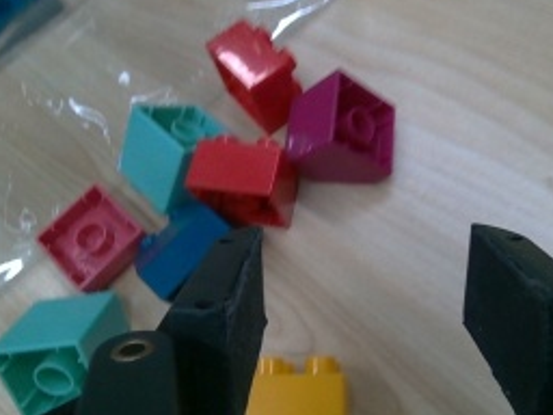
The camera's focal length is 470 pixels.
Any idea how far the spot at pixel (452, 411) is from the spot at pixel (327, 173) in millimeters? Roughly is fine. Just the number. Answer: 95
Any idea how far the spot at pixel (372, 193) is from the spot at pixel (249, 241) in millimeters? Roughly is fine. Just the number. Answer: 95
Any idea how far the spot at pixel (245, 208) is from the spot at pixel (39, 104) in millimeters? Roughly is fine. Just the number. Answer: 127
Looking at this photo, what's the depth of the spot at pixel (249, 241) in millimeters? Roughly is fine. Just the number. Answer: 98
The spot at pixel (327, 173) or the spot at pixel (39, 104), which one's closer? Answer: spot at pixel (327, 173)
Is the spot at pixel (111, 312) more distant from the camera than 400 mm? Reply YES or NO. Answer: NO.
